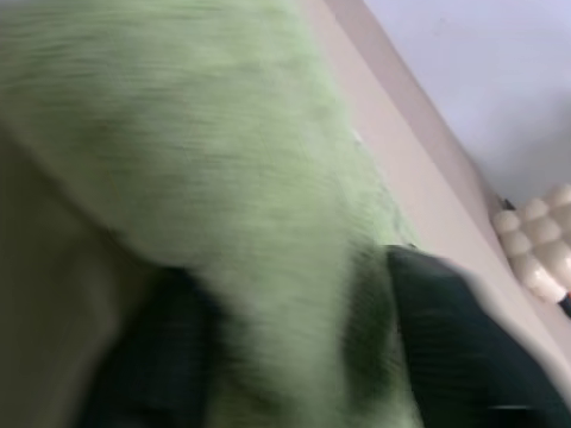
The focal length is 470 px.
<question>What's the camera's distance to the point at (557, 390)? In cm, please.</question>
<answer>6.8</answer>
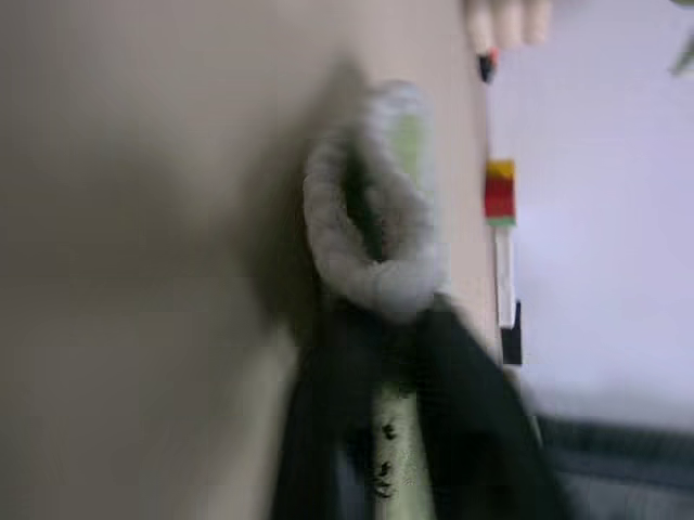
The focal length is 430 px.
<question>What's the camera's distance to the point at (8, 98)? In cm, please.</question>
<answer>5.2</answer>
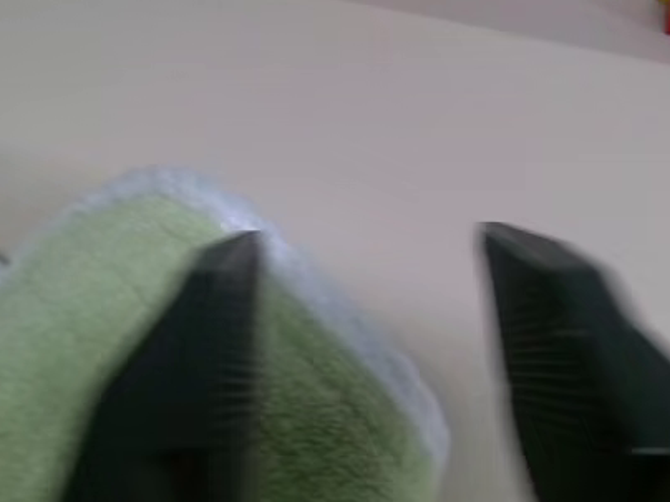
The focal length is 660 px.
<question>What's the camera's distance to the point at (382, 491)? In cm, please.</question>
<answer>11.3</answer>
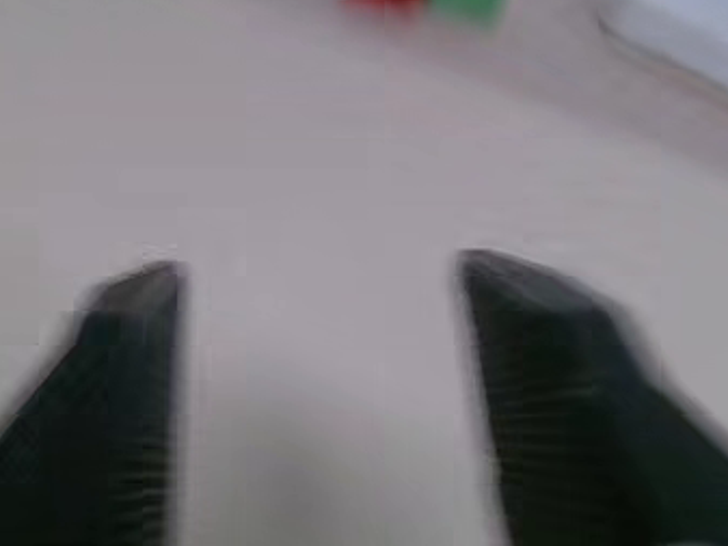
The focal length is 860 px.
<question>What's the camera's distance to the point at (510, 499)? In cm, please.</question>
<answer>8.9</answer>
